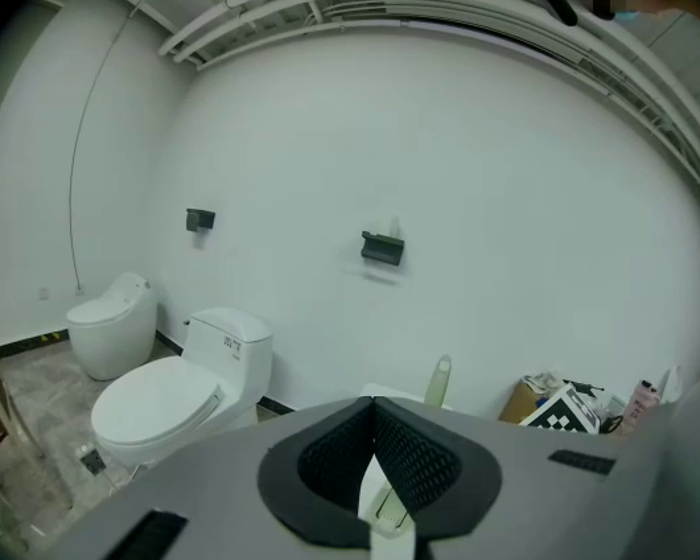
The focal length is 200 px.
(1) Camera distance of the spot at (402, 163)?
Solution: 0.791 m, roughly.
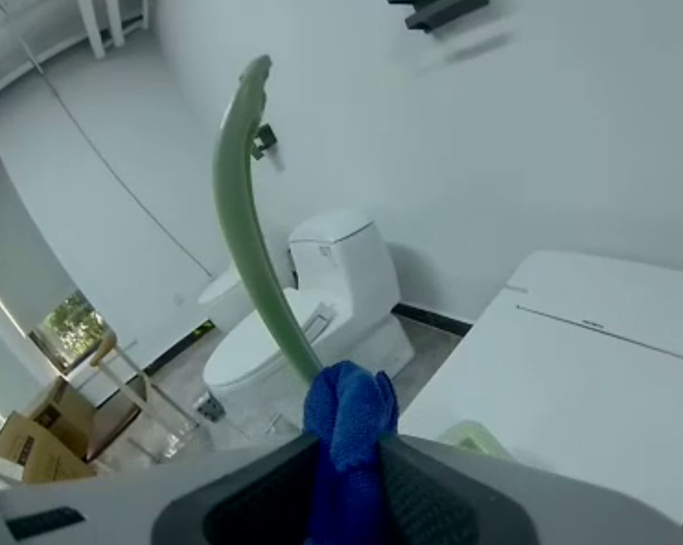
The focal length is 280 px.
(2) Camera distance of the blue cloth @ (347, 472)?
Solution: 0.089 m, roughly.
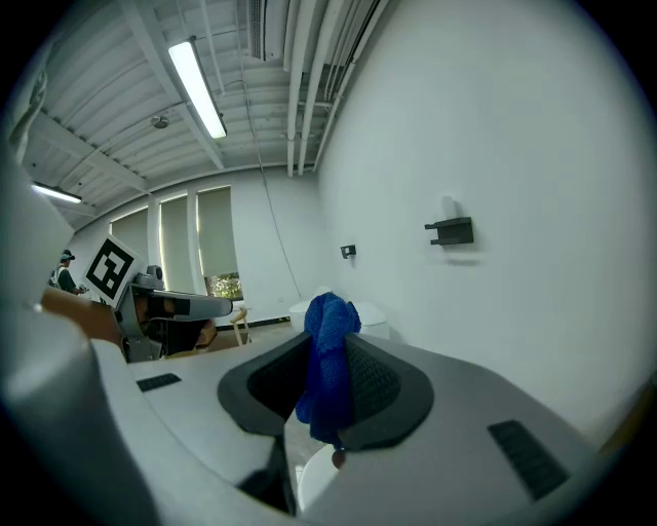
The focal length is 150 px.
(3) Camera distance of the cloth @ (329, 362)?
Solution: 0.095 m, roughly.
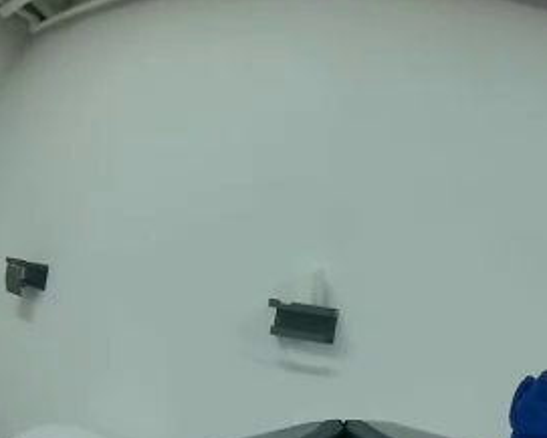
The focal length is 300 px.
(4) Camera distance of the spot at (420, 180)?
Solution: 0.773 m, roughly.
